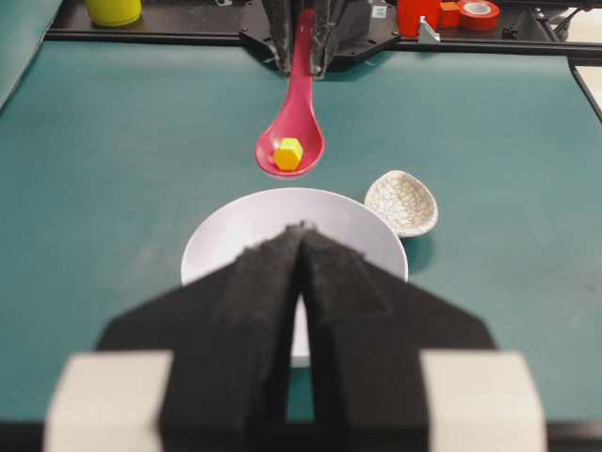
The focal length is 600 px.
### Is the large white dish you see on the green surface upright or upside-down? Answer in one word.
Upright

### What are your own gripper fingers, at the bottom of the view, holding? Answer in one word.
Nothing

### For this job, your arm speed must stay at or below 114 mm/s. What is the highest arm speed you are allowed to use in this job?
My arm speed may be at most 114 mm/s.

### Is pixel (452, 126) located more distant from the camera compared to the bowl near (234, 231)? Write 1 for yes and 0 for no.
1

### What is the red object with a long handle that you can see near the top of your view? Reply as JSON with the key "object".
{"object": "spoon"}

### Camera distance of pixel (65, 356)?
Measured from the camera, pixel (65, 356) is 42.5 cm away.

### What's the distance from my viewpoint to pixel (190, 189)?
The z-distance from the camera to pixel (190, 189) is 56.4 cm.

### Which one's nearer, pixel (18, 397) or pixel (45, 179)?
Of pixel (18, 397) and pixel (45, 179), the shallower in depth is pixel (18, 397).

